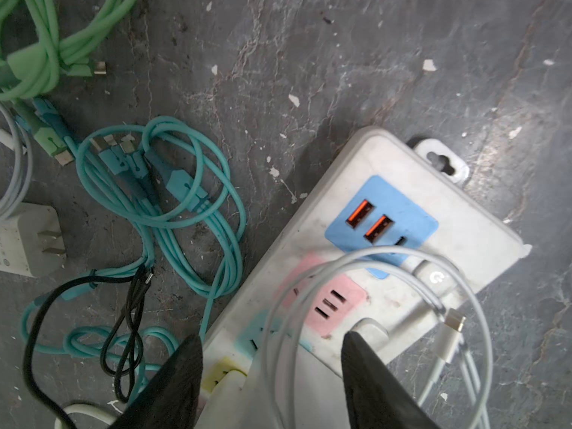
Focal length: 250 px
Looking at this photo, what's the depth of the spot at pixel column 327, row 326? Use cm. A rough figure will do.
13 cm.
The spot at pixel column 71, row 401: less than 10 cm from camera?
No.
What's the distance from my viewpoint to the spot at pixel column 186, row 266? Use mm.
168 mm.
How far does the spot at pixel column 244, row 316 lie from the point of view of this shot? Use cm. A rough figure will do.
14 cm.
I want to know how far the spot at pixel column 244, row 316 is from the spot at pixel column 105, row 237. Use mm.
121 mm.
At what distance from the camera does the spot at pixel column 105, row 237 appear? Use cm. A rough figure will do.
18 cm.
